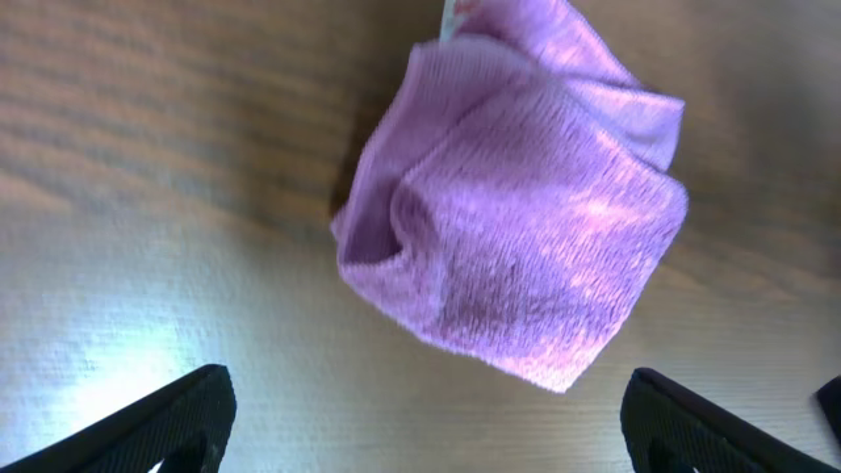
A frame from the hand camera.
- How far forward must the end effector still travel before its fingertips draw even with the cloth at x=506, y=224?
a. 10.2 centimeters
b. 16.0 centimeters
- a
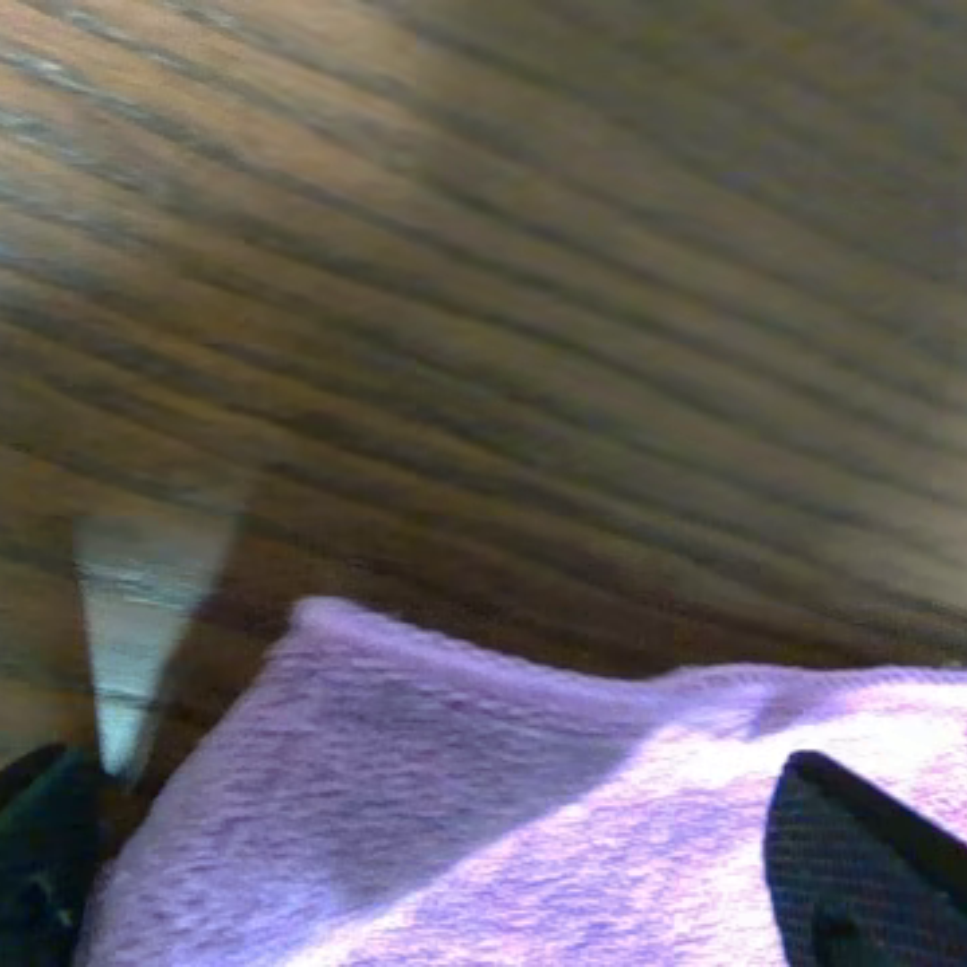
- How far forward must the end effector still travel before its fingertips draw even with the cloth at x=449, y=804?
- 0.7 centimeters
